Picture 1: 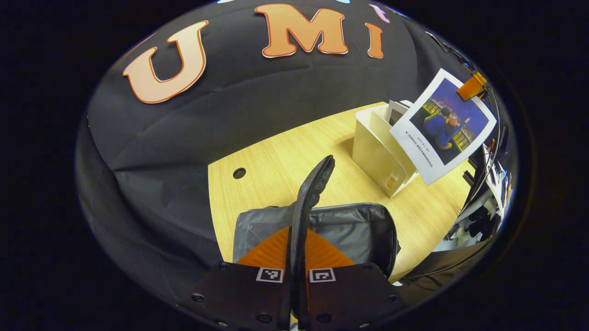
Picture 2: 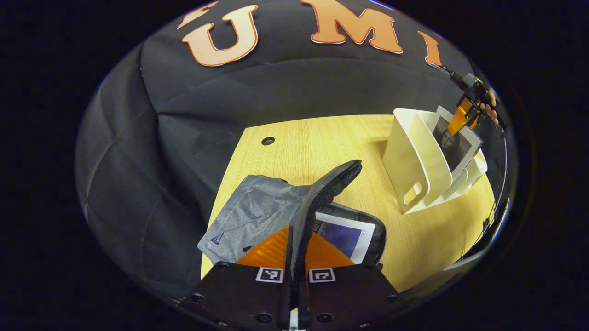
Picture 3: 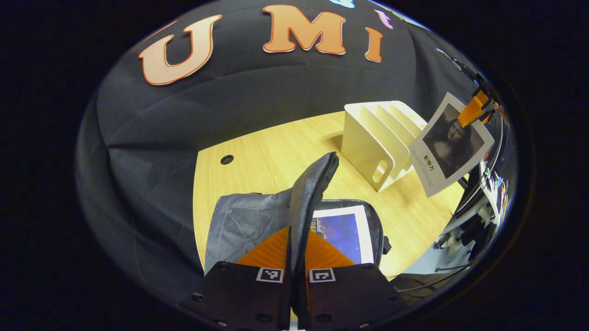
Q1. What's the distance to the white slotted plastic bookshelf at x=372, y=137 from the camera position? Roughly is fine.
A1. 33 cm

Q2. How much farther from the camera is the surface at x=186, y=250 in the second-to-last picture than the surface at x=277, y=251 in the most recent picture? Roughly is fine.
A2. 35 cm

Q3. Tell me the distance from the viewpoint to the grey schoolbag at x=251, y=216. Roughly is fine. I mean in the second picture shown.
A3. 34 cm

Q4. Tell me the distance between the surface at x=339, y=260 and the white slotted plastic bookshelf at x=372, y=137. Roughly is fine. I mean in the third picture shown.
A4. 35 cm

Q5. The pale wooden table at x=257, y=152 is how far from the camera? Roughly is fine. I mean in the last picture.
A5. 56 cm

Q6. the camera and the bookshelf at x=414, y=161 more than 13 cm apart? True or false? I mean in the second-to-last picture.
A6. true

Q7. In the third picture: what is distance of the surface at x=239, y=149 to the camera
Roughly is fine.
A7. 59 cm

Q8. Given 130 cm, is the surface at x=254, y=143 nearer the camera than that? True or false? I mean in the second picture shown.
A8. true

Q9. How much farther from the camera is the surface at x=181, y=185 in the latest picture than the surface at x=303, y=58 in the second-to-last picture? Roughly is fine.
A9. 21 cm

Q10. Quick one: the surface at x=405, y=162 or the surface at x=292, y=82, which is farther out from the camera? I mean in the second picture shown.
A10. the surface at x=292, y=82

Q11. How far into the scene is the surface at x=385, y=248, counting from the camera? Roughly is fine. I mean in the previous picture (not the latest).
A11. 25 cm

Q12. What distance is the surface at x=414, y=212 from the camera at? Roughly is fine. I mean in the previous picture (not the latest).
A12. 29 cm

